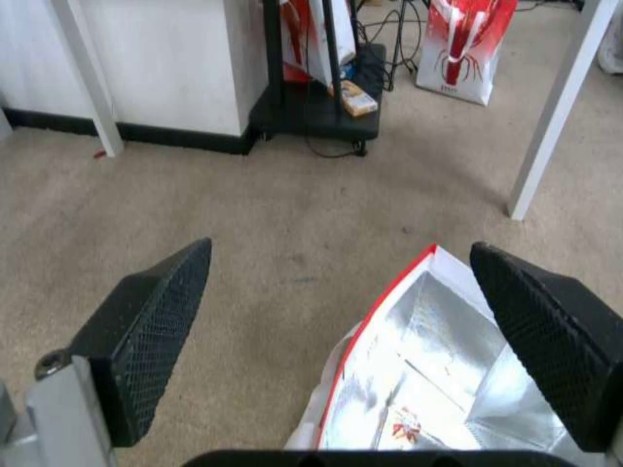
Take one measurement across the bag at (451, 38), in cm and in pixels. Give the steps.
Actual span ≈ 25.6 cm
Edges: (426, 31), (498, 52)
Span in the image = √((498 - 426)² + (52 - 31)²) = 75 px
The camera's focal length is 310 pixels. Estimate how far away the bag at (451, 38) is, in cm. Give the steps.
Depth = focal length · actual span / span in the image = 310 · 25.6 / 75 = 105.8 cm
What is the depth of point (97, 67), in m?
0.917
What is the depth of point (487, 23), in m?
1.057
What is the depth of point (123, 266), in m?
0.704
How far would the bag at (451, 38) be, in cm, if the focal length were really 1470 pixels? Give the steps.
Depth = focal length · actual span / span in the image = 1470 · 25.6 / 75 = 501.8 cm
